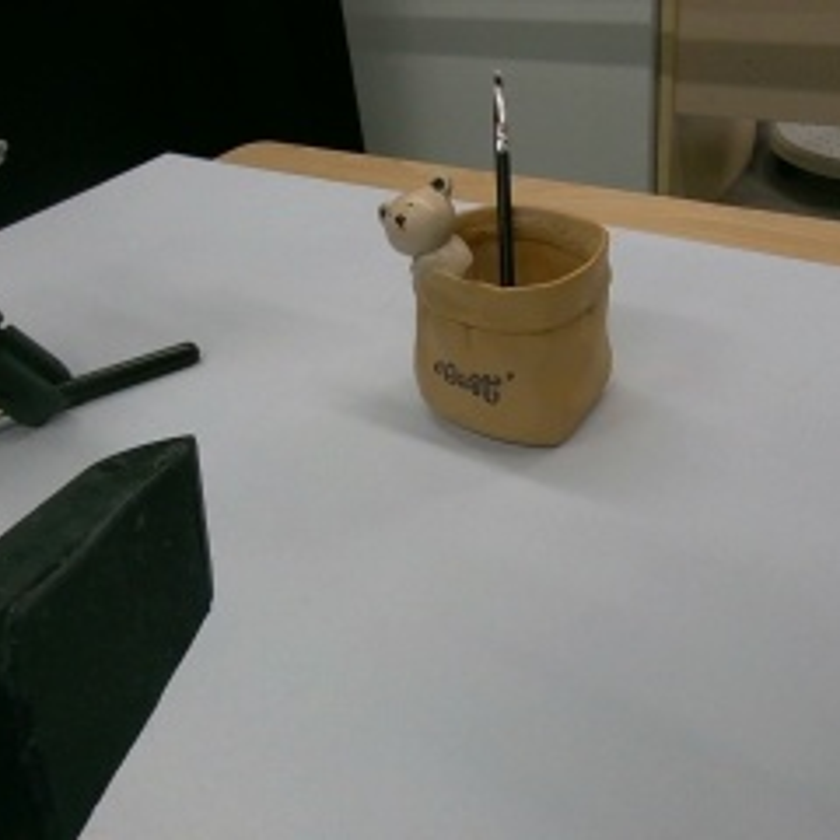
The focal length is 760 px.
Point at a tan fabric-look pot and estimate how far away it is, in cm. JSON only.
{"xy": [509, 341], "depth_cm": 28.4}
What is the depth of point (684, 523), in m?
0.276
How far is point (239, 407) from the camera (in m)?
0.365
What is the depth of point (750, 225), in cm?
48.8
